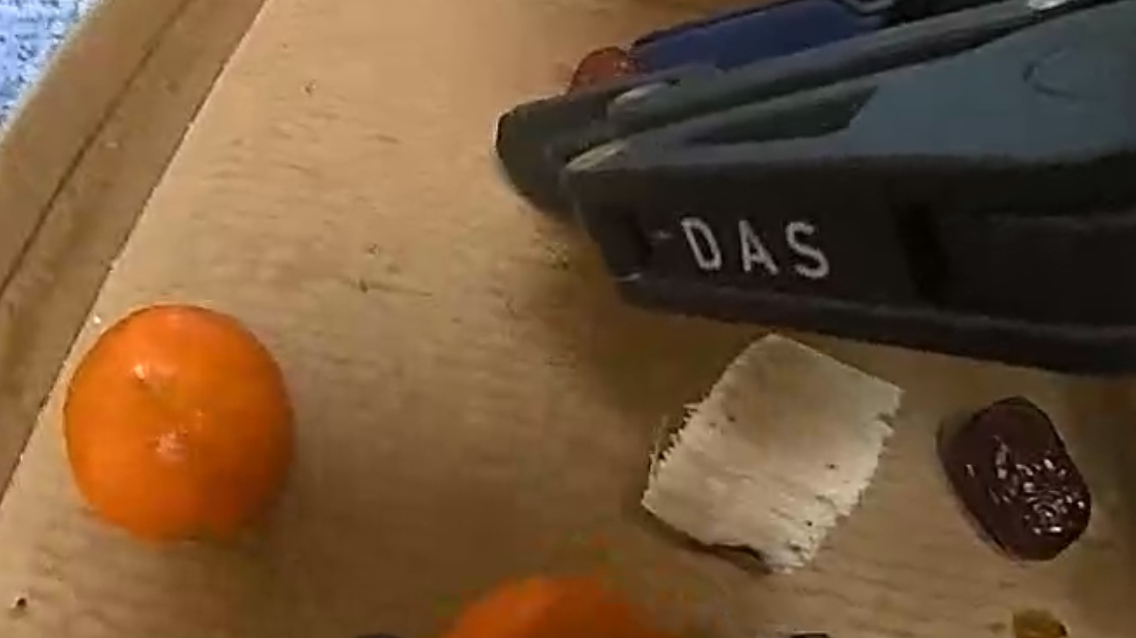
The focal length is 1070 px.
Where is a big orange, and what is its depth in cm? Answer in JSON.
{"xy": [170, 410], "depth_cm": 13.3}
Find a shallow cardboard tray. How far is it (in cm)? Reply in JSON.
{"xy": [267, 127], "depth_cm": 19.7}
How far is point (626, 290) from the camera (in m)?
0.112
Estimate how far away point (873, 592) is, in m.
0.160
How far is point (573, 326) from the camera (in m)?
0.179
